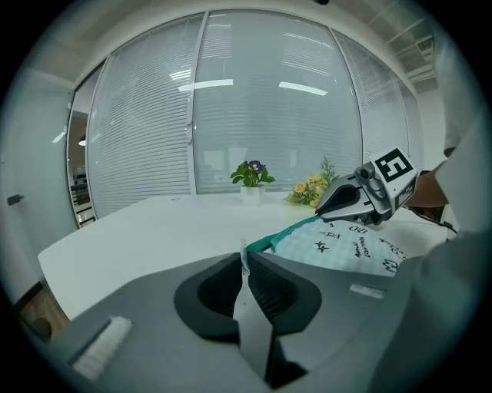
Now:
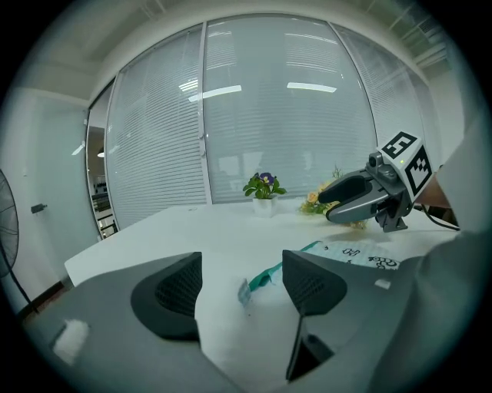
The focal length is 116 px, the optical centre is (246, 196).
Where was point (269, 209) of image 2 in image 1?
[257, 198]
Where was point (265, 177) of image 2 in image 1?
[254, 165]
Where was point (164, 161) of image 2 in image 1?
[148, 151]
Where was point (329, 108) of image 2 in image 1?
[317, 109]
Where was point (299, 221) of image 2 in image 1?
[286, 211]
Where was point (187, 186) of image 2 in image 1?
[171, 178]
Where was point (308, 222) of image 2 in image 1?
[295, 213]
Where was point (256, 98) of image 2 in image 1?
[247, 93]
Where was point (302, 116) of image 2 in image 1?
[291, 114]
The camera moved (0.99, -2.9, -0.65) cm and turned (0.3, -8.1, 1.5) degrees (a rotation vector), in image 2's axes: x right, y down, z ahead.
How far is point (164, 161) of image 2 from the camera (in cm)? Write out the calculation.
Match in image 1: (148, 151)
Lens distortion: too large to triangulate
Depth ≈ 61.4 cm
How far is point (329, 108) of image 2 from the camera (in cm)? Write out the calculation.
Match in image 1: (317, 109)
Lens distortion: too large to triangulate
Depth ≈ 46.6 cm
